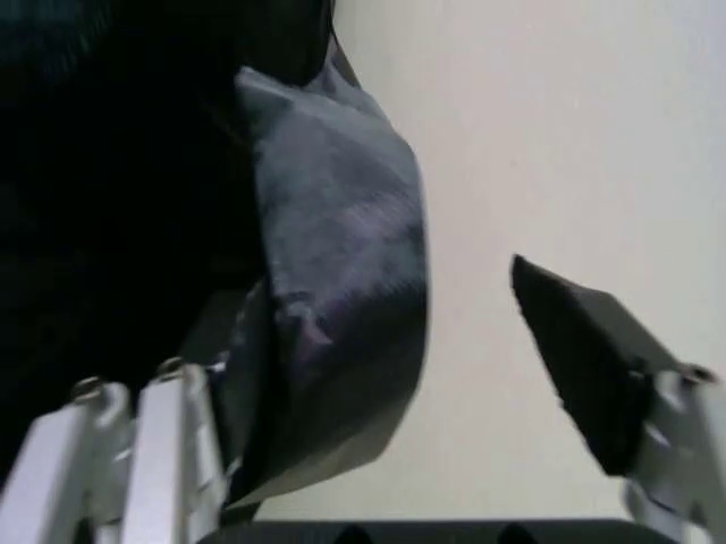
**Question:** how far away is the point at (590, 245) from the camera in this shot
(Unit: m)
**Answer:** The point at (590, 245) sits about 0.322 m away.

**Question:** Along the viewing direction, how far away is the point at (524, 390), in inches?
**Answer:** That's 13.5 in.

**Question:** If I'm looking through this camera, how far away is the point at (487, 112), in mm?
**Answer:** About 298 mm from the camera.

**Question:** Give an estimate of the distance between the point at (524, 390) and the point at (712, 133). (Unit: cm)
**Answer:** ~22.7 cm

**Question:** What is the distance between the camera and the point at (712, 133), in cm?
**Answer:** Roughly 31.0 cm from the viewpoint.

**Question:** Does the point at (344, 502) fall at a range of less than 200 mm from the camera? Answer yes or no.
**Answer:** no

